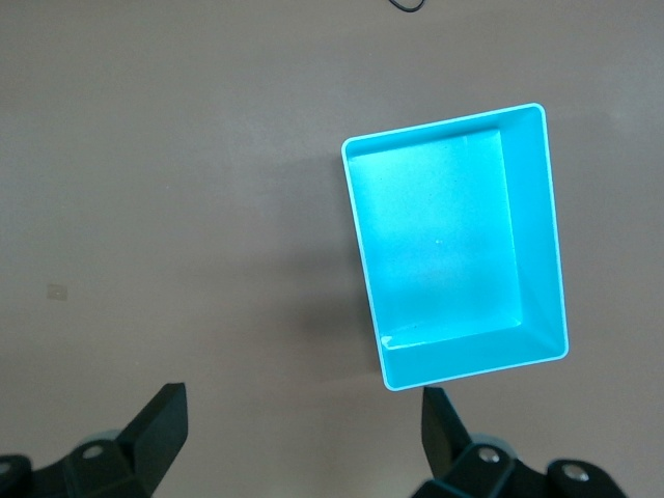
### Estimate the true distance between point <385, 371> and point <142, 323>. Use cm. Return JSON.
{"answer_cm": 36.4}

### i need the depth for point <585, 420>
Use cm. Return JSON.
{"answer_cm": 63.3}

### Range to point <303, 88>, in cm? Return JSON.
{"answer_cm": 55.1}

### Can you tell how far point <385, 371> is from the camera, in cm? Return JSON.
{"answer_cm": 52.0}

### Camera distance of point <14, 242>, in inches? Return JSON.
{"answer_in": 22.6}

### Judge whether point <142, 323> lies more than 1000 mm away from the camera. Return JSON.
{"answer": false}

